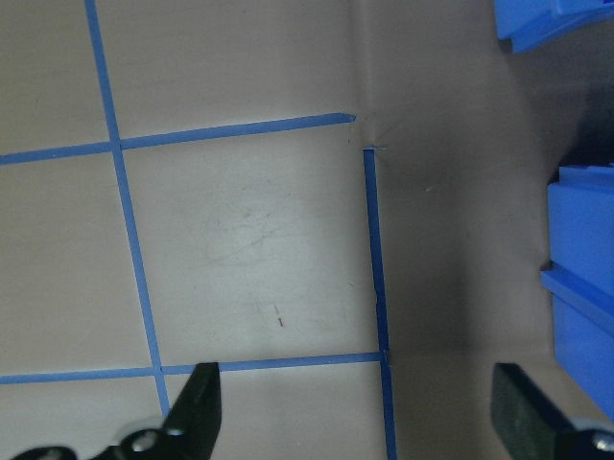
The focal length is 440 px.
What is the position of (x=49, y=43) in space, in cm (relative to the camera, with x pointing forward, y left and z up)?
(41.3, 24.5, 17.5)

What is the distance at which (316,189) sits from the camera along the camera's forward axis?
1.379 feet

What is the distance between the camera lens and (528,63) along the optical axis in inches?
15.12

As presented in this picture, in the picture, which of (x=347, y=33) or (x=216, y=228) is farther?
(x=216, y=228)

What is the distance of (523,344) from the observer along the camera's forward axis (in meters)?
0.434

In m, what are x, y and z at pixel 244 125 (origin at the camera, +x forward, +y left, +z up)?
(0.414, 0.062, 0.098)

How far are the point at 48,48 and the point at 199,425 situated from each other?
0.428m

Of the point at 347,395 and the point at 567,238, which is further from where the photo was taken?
the point at 347,395

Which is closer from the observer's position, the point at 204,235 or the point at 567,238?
the point at 567,238

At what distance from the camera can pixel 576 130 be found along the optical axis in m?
0.392

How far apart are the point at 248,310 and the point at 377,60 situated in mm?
268

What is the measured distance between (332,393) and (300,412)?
4.1cm

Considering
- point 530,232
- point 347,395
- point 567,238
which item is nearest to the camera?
point 567,238

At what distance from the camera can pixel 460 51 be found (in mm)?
387

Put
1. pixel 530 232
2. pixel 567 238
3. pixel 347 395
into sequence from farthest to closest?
pixel 347 395 → pixel 530 232 → pixel 567 238

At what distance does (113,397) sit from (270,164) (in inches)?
12.12

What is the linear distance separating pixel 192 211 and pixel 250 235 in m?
0.062

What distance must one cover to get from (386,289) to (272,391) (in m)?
0.162

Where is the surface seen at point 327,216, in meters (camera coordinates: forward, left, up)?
(0.425, -0.016, 0.014)

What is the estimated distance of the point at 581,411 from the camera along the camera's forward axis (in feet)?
1.449

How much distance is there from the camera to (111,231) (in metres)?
0.445

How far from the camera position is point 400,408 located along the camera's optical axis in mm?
458

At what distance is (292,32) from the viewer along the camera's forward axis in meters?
0.395
